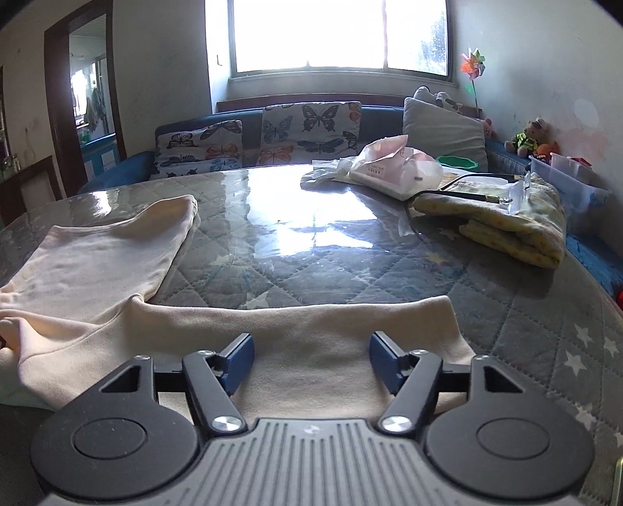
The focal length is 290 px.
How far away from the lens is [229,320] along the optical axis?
176 mm

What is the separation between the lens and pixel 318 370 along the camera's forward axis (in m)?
0.15

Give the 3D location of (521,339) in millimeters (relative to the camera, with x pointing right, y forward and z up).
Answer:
(152, 164, -51)

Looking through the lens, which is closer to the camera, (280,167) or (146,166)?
(280,167)

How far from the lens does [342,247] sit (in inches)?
10.76

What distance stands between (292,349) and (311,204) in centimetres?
23.9

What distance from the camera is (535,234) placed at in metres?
0.22

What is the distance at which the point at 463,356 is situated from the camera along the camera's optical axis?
132 mm

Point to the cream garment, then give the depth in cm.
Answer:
[97, 264], 26.9 cm

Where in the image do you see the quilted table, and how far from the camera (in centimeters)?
(351, 264), 24.9 centimeters

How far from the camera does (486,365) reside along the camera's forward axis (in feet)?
0.24

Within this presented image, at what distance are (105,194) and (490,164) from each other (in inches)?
78.22

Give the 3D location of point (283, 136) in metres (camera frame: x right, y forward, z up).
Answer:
(-0.167, 1.641, 0.809)

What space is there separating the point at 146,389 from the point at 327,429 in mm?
47

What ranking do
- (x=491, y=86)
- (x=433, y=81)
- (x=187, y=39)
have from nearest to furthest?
(x=187, y=39)
(x=491, y=86)
(x=433, y=81)

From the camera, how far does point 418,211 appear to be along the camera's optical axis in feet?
1.07

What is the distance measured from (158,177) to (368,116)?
4.492 feet

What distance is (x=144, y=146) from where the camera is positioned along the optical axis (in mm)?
1817

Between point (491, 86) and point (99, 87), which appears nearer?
point (491, 86)
